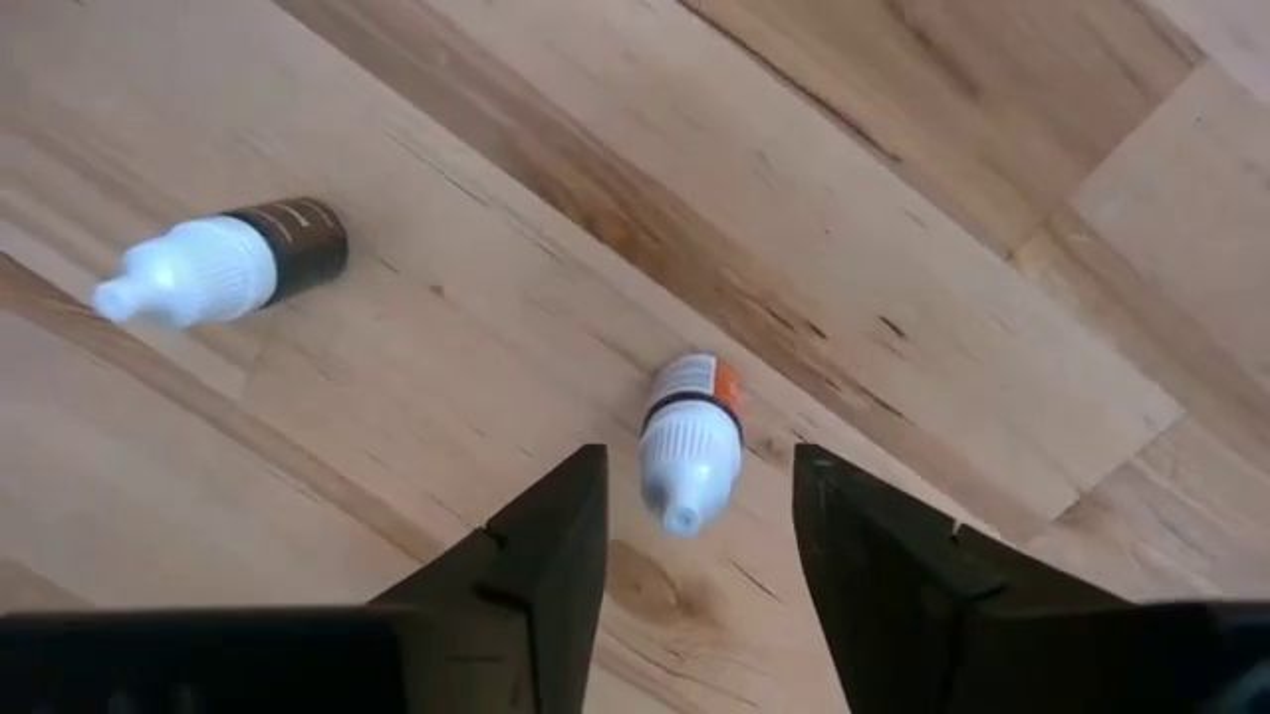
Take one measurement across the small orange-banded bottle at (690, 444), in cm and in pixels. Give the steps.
Physical size ≈ 1.8 cm
Edge pixels: (639, 444), (743, 444)
Size in pixels = 743 - 639 = 104 px
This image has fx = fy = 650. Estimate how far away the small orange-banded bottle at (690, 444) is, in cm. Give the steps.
Depth = focal length × physical size / size in pixels = 650 × 1.8 / 104 = 11.2 cm
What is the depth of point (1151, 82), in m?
0.109
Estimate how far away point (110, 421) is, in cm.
16.5
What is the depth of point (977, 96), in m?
0.114
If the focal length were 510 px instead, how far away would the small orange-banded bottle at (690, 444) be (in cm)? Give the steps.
Depth = focal length × physical size / size in pixels = 510 × 1.8 / 104 = 8.8 cm
